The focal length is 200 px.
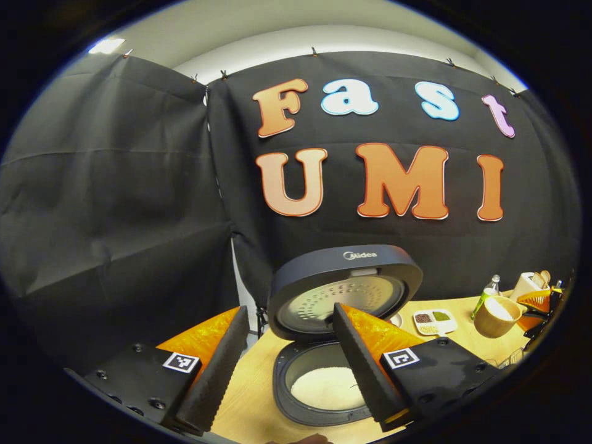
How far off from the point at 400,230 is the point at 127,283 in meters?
1.00

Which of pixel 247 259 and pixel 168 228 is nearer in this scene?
pixel 168 228

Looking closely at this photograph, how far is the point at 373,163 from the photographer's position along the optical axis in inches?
27.56

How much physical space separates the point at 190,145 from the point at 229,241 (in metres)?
0.61

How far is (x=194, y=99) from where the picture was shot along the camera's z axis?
806mm

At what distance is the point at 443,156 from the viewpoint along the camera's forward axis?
0.58 m

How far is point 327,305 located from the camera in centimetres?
28.4

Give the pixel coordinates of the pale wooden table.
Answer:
(253, 394)

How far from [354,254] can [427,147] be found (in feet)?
2.33

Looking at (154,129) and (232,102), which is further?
(232,102)

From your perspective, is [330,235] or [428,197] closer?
[428,197]

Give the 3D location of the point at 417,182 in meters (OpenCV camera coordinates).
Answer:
(0.471, -0.172, 0.648)

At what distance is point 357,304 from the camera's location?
28.7 centimetres

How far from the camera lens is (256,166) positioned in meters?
0.94

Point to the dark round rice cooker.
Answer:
[328,385]

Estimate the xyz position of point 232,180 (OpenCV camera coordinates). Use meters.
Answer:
(-0.332, -0.249, 0.971)

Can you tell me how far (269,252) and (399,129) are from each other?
3.047 ft

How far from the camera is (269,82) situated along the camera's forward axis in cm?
80.6

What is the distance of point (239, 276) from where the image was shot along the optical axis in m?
1.12
